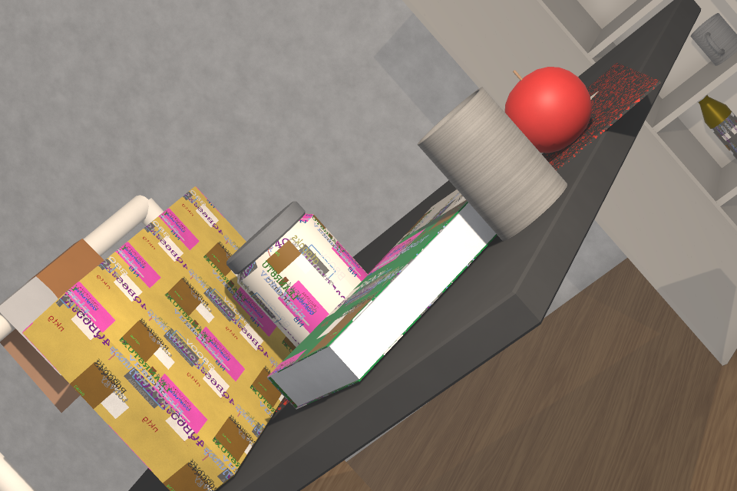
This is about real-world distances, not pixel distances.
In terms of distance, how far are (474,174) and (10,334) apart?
1.744 feet

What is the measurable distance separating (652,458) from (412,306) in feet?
6.27

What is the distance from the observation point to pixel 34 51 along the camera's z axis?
467.8cm

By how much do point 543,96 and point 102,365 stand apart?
42.0 centimetres

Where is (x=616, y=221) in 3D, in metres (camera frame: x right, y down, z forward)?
(0.515, -0.050, 2.956)

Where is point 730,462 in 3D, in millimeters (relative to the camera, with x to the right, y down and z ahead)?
(652, 390, 2561)

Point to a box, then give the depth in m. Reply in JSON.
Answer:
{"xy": [170, 347], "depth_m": 1.136}

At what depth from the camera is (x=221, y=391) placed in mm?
1153

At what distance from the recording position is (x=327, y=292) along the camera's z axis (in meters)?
1.20

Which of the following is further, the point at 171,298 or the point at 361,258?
the point at 361,258

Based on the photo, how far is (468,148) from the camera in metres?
1.04

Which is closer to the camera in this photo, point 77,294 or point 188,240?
point 77,294

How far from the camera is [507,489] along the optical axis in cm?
337.1

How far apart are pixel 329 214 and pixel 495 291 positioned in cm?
366.5

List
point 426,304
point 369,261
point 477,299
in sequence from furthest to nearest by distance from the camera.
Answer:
point 369,261, point 426,304, point 477,299

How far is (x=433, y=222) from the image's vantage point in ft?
3.78

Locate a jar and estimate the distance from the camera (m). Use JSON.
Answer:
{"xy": [295, 271], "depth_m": 1.194}

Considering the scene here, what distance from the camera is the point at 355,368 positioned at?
1026 millimetres

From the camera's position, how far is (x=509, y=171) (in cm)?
104.5
